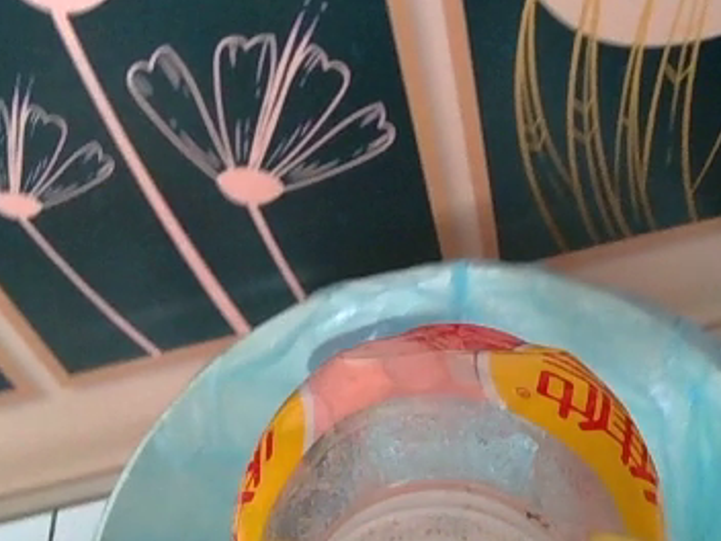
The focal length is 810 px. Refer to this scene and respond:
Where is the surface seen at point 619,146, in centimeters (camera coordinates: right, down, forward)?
(18.1, -8.7, 55.6)

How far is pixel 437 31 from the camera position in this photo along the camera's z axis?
484 millimetres

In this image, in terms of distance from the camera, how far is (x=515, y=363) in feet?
0.354

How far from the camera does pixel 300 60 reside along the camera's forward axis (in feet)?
1.602

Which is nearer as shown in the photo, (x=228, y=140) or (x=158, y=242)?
(x=228, y=140)

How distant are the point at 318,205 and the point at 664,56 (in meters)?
0.249

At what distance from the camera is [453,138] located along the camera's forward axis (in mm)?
538

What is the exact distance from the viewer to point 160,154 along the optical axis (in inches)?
20.59

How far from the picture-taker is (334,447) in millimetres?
99

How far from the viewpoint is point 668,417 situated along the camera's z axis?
1.080 ft

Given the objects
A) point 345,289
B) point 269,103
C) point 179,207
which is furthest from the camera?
point 179,207

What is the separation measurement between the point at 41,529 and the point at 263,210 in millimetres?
353

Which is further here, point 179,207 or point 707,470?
point 179,207

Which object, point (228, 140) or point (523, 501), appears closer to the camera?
point (523, 501)

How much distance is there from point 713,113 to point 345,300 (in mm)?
324

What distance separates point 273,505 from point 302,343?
28.2 cm

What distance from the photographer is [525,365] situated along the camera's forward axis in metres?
0.108

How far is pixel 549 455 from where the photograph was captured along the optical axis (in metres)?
0.094

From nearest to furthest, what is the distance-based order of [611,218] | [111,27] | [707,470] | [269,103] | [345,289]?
[707,470] → [345,289] → [111,27] → [269,103] → [611,218]

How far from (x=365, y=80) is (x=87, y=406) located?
367mm

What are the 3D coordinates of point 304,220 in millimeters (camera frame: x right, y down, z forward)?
(-39, -35, 572)

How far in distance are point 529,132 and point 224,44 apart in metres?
0.206

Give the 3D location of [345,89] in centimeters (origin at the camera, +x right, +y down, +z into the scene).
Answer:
(-0.9, -11.2, 50.4)
